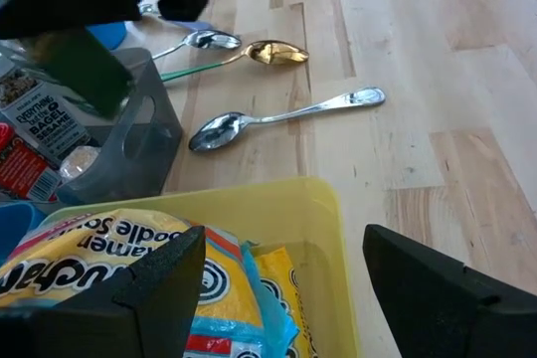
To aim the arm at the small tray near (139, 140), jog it 0.10 metres left and 0.00 metres up.
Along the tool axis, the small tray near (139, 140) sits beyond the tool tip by 0.15 metres.
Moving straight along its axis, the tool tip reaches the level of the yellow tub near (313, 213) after 0.08 metres.
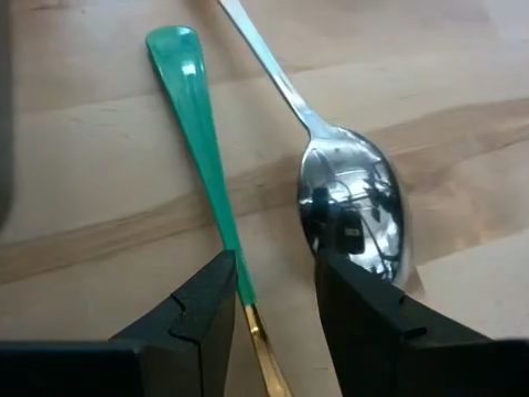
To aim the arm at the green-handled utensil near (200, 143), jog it 0.03 metres left and 0.03 metres up.
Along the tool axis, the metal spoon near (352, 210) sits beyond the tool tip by 0.01 metres.
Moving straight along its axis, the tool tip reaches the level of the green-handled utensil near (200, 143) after 0.03 metres.
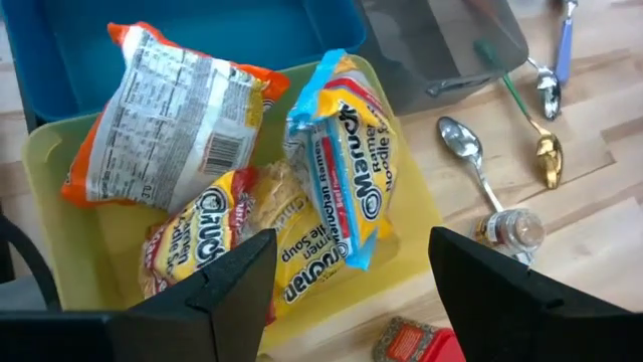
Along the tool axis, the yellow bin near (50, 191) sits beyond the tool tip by 0.09 metres.
